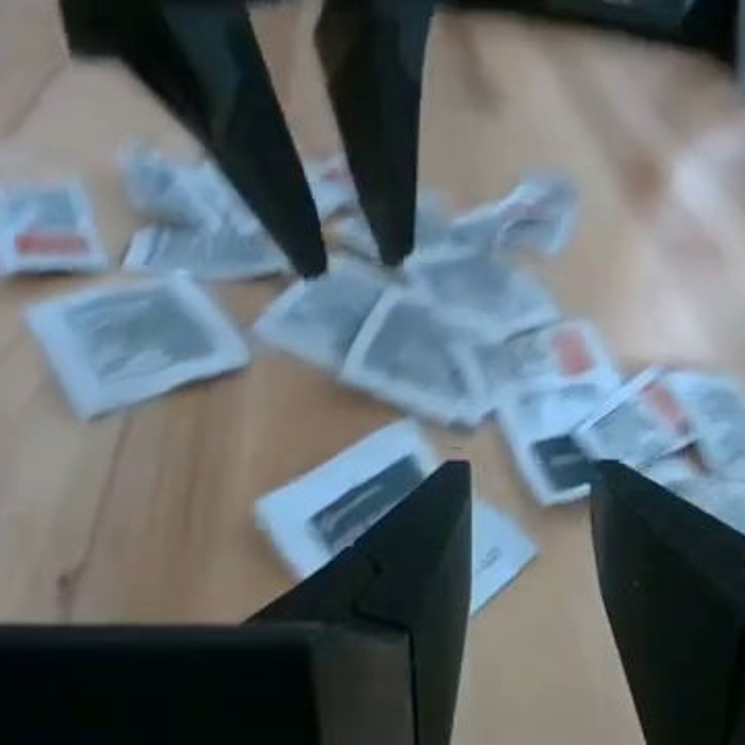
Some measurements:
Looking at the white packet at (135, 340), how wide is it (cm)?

It's about 5.2 cm across.

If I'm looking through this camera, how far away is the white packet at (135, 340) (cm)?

Depth: 21.1 cm.

